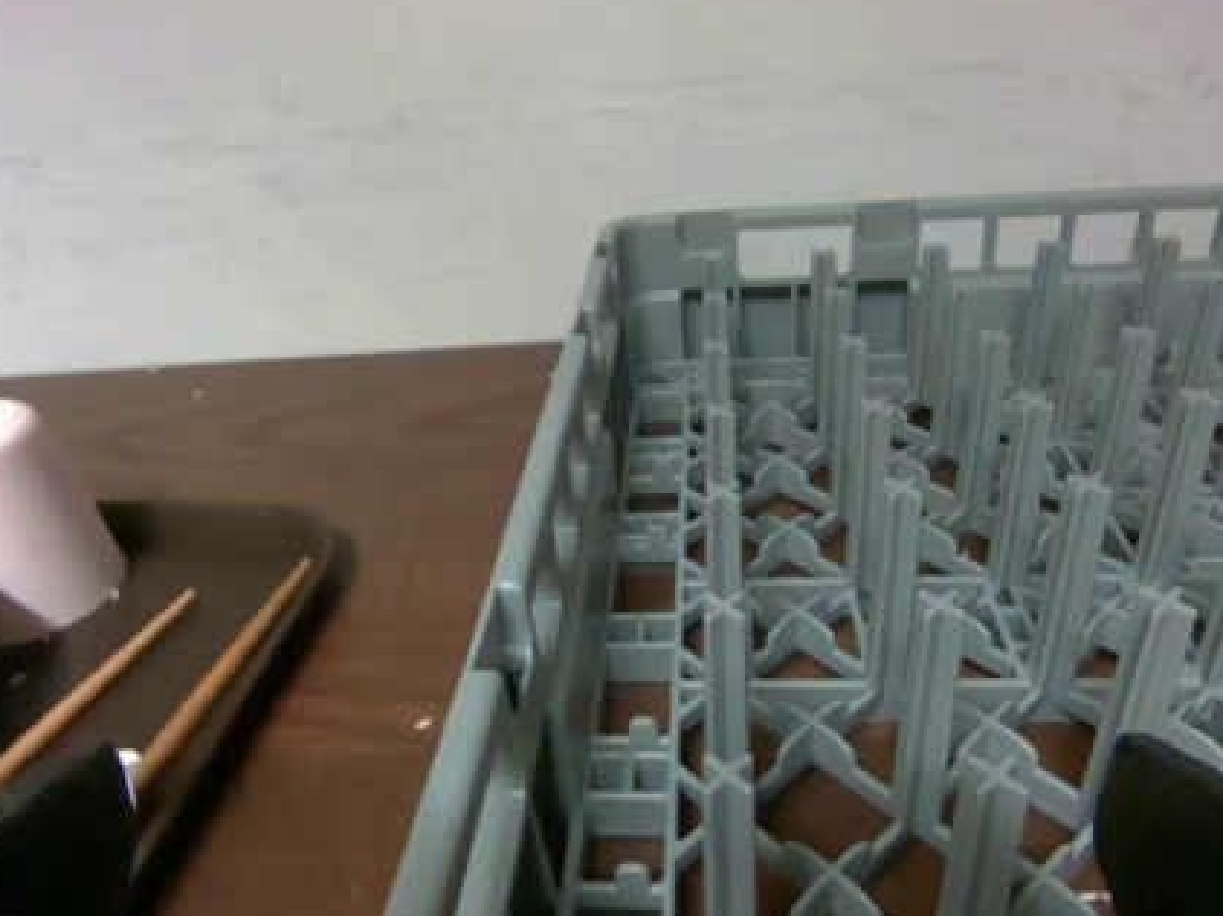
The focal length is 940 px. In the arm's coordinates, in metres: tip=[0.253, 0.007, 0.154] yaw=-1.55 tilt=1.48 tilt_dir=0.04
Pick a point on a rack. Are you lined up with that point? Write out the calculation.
Rack: at (1007, 540)
Going straight down, the gripper lands: below the picture
Offset right in the picture ~ 0.129 m
Offset up in the picture ~ 0.227 m
Picture right, in the arm's axes = (cos(yaw), sin(yaw)) = (cos(-1.55), sin(-1.55)) = (0.021, -1.000)
Picture up, in the arm's axes = (-sin(yaw), cos(yaw)) = (1.000, 0.021)
Move = offset right * picture right + offset up * picture up = 0.129 * (0.021, -1.000) + 0.227 * (1.000, 0.021) = (0.230, -0.124) m
Goal = tip + move = (0.253, 0.007) + (0.230, -0.124) = (0.483, -0.117) m
Length of the move = sqrt(0.230**2 + (-0.124)**2) = 0.261 m
Lined up (within 0.02 m)? 0.261 >= 0.02, so no
